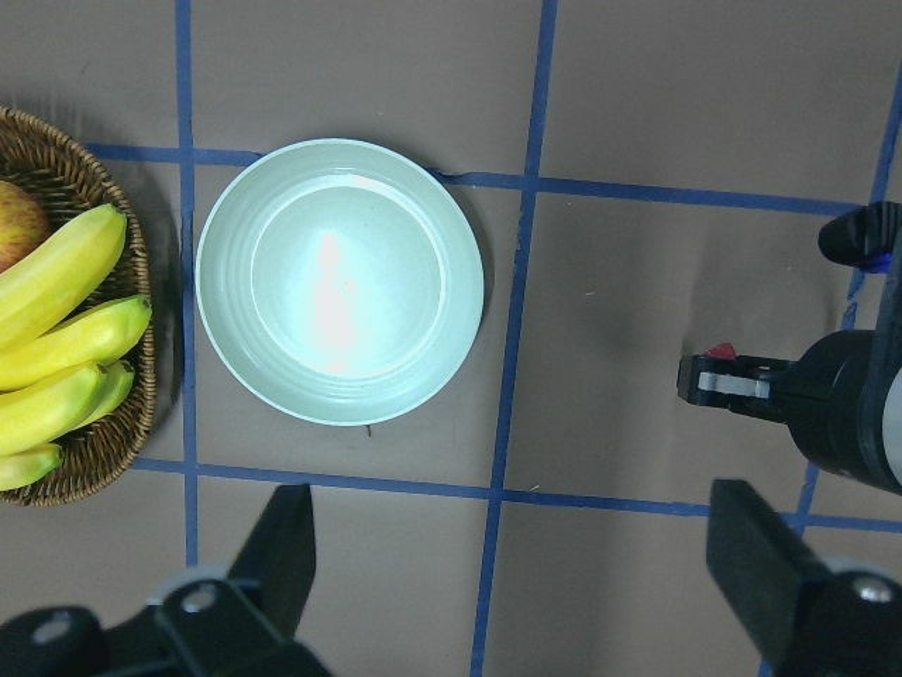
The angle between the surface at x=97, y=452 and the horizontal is 34 deg.
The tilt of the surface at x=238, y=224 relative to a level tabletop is 30 deg.
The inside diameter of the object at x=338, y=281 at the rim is 18 cm.
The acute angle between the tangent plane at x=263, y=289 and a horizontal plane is 3 deg.
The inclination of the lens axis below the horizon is 75 deg.
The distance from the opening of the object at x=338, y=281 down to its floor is 2 cm.
